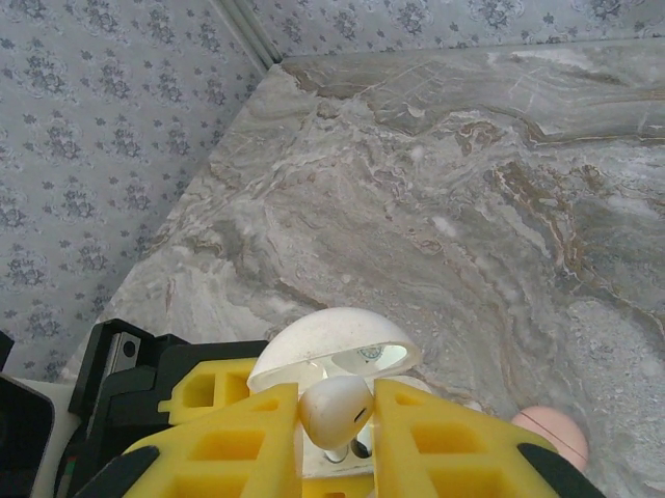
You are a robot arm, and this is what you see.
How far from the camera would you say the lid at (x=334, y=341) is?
10.1 centimeters.
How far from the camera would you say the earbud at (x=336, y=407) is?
8.4 centimeters.
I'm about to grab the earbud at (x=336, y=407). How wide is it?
1.5 centimeters.
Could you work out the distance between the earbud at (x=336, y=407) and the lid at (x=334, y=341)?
1.9 centimeters.
